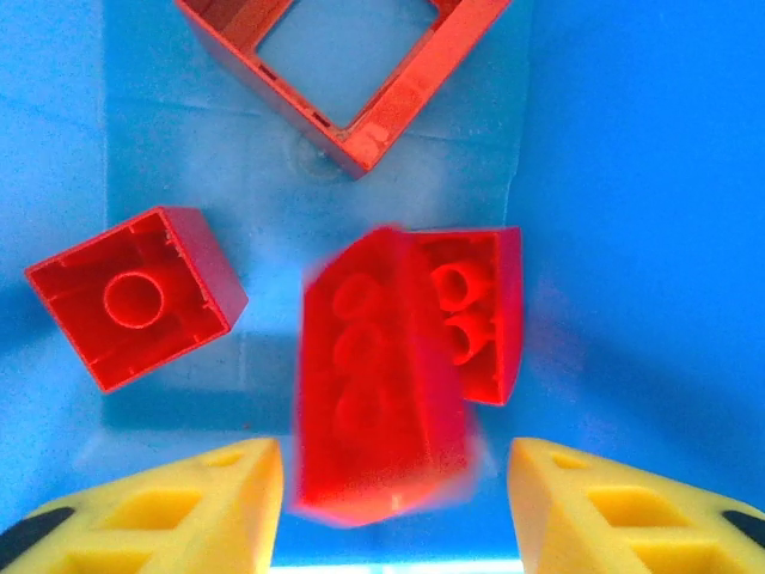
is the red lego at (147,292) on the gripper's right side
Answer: no
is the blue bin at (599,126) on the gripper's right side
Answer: yes
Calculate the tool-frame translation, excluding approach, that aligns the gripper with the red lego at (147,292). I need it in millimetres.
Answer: Go 59 mm left and 22 mm up.
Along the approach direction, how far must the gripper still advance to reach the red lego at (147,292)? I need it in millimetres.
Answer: About 31 mm.
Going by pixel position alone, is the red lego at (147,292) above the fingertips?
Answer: Yes.
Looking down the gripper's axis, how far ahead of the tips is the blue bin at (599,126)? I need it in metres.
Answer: Looks like 0.061 m.
